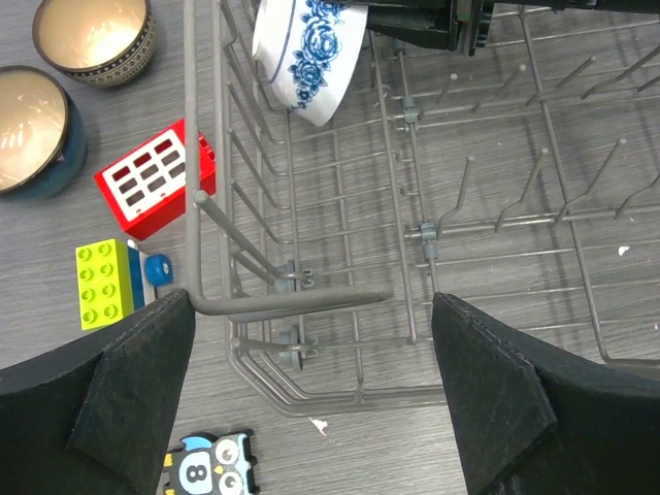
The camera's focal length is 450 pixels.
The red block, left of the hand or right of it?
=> Left, no doubt.
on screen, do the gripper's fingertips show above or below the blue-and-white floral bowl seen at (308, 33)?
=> In the image, the gripper's fingertips are below the blue-and-white floral bowl seen at (308, 33).
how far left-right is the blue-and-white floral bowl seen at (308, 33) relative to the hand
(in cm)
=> Best guess: 0.4 centimeters to the left.
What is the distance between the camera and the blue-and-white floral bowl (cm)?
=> Roughly 27.8 centimeters from the viewpoint.
